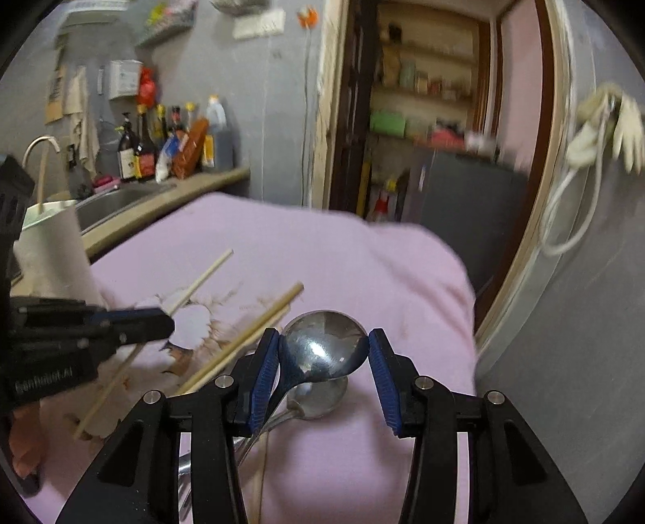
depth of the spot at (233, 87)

24.4 inches

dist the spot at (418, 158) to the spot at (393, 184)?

24.9 inches

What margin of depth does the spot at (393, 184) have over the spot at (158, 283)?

58.7 inches

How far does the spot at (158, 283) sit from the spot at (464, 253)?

46.3 inches

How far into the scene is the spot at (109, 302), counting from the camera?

8.1 inches

